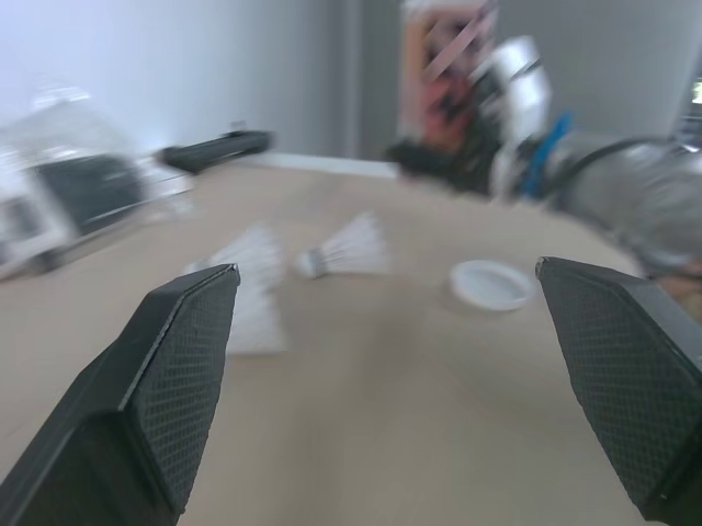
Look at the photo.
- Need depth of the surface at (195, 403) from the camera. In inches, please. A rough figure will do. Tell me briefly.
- From the viewpoint of this photo, the surface at (195, 403) is 3 in away.
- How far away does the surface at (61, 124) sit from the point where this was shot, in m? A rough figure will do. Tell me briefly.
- The distance between the lens and the surface at (61, 124) is 0.46 m.
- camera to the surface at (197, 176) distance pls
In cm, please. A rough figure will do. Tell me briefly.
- The range from the camera to the surface at (197, 176) is 74 cm.
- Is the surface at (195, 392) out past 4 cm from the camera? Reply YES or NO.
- YES.
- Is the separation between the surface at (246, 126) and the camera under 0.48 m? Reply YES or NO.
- NO.
